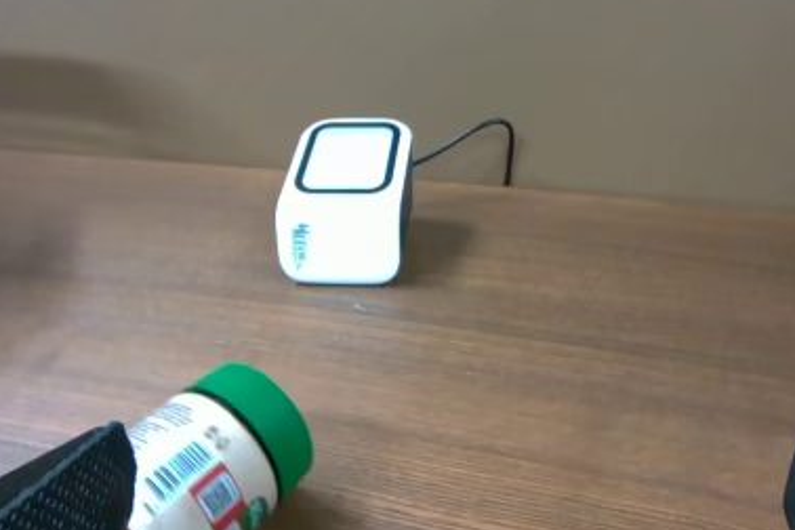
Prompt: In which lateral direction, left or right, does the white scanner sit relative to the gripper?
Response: left

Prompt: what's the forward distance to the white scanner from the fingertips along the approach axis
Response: roughly 361 millimetres

